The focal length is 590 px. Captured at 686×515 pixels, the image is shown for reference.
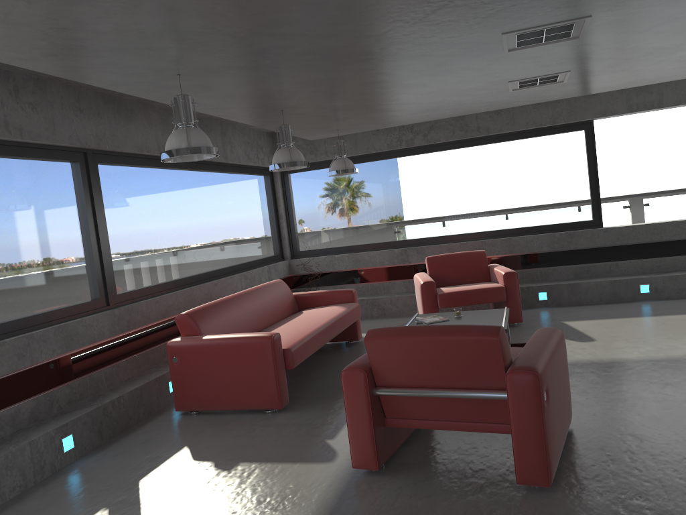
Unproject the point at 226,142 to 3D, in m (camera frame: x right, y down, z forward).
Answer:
(-1.55, -1.53, 7.89)

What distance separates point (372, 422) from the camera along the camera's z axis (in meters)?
3.52

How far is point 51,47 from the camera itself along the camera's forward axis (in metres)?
3.15

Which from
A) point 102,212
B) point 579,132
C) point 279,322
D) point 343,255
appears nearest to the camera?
point 102,212

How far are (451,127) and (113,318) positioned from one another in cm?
543

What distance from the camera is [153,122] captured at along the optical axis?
635 cm

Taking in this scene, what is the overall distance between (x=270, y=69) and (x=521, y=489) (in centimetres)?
310

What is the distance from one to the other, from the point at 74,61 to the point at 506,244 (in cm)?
651

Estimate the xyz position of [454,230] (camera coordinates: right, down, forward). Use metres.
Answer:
(1.68, -0.41, 8.94)

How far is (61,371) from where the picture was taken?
189 inches

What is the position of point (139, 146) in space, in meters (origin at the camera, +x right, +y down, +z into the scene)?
(-2.08, -1.14, 6.09)

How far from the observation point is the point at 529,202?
338 inches

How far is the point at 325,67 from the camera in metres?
4.28

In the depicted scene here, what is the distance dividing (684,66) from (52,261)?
6.29 meters

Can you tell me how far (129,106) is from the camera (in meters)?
5.99

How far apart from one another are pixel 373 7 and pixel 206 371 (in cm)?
328

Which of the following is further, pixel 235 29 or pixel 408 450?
pixel 408 450

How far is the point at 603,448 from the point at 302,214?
671cm

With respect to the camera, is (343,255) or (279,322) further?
(343,255)

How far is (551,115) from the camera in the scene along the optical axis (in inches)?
323

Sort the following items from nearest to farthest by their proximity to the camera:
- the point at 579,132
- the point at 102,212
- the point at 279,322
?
the point at 102,212, the point at 279,322, the point at 579,132

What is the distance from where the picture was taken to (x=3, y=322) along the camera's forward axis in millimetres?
4444

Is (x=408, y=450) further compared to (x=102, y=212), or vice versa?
(x=102, y=212)
